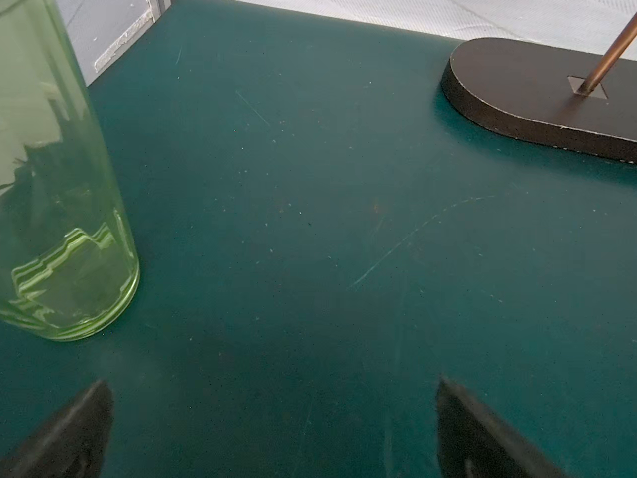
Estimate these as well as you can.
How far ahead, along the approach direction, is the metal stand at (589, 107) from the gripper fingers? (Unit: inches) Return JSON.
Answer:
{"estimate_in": 8.2}
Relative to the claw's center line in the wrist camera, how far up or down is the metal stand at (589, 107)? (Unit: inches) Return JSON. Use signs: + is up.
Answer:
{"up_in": 1.7}
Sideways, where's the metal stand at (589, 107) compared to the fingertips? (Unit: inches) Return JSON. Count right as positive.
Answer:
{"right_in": 9.6}
